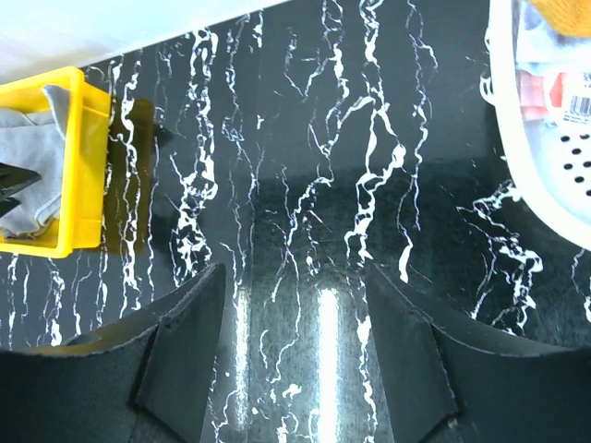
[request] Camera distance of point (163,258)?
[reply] Roughly 45.2 cm
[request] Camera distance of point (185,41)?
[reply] Roughly 45.7 cm
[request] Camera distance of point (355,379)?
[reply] Roughly 33.6 cm
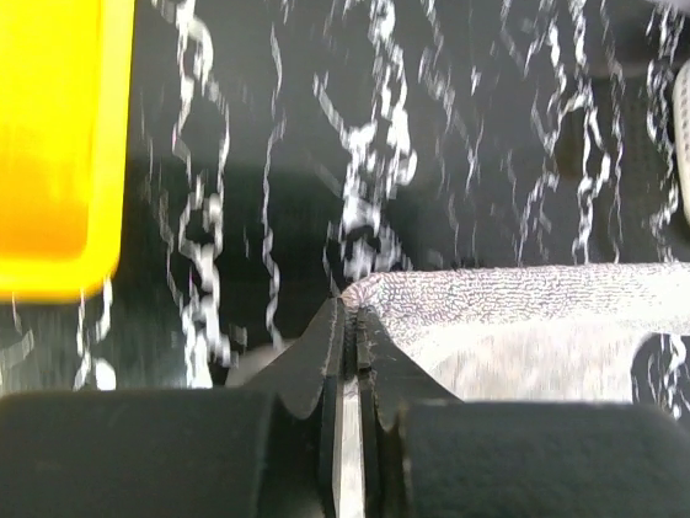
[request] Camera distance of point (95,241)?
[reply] Roughly 19.2 cm
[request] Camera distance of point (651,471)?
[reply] Roughly 3.1 cm
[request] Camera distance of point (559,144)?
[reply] Roughly 40.2 cm
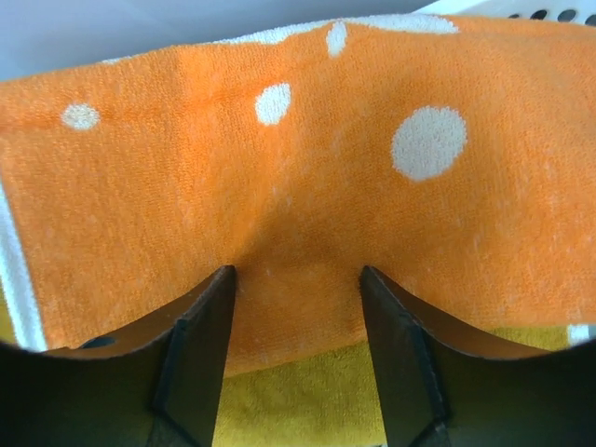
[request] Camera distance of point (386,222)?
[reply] Roughly 14.5 cm
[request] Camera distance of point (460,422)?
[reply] Roughly 6.3 cm
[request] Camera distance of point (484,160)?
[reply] Roughly 14.1 cm
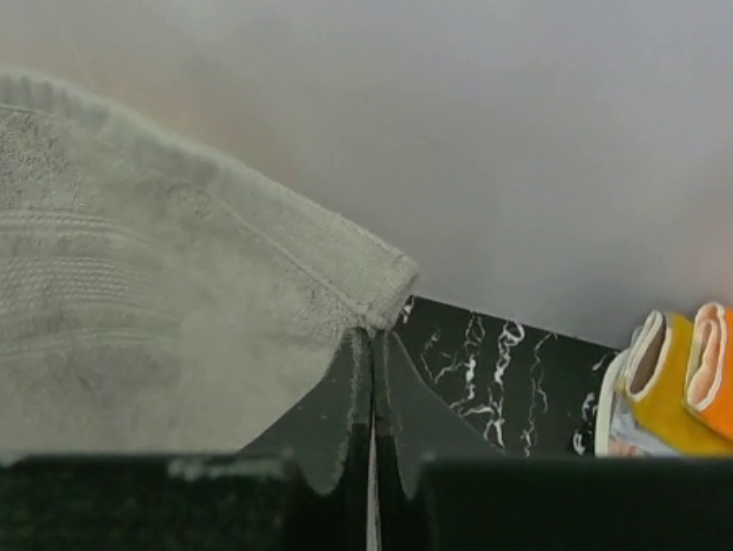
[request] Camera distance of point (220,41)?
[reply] Roughly 61.3 cm
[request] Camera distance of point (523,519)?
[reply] Roughly 3.2 cm
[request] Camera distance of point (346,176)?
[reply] Roughly 70.1 cm
